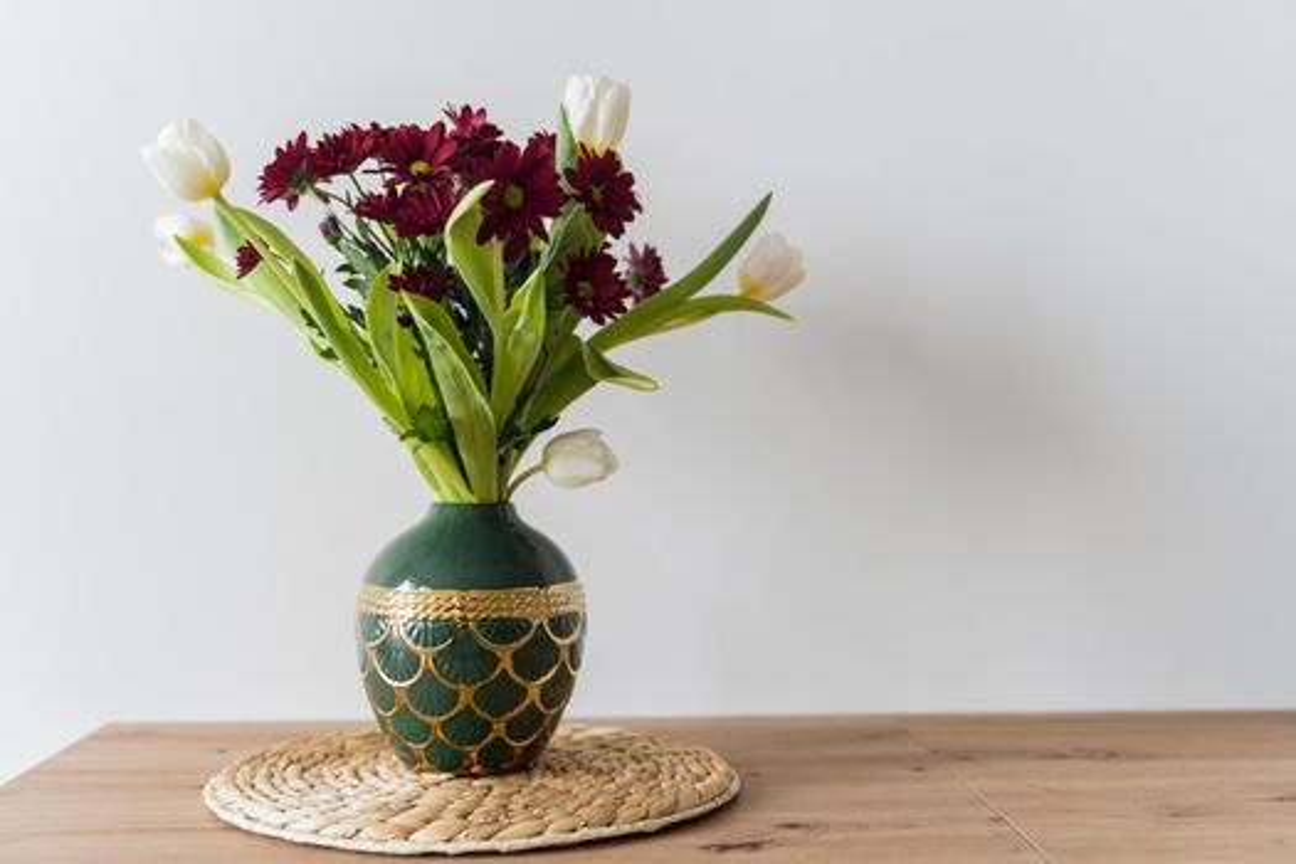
**How far from the camera would you say the bouquet is? Answer in meters. Answer in JSON.**
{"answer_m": 1.46}

**Where along the depth axis is the gold band on vase at (472, 603), counting from the camera? Answer in meters. Answer in JSON.**
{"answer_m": 1.48}

**Camera-to-spot at pixel (314, 541) range? Answer in meters. Answer in JSON.**
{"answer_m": 1.85}

**Find the depth of the green ceramic vase at (470, 640). Answer in meters. Answer in JSON.**
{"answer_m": 1.47}

**Guess how far the spot at pixel (657, 351) is from the lens. Answer in meters. Answer in JSON.**
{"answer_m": 1.86}

**Could you tell me how far apart the bouquet at (465, 275) and the dark red chrysanthemum at (519, 196) really are? Answer in meters. Answer in JSON.**
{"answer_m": 0.07}

**the green leaf at (462, 406) vs the spot at pixel (225, 117), which is further away
Answer in JSON.**
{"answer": "spot at pixel (225, 117)"}

